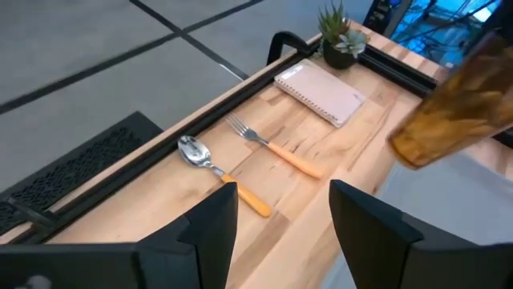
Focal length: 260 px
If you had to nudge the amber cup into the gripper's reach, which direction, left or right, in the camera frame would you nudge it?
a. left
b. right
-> a
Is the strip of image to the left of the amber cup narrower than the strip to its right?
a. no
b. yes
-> a
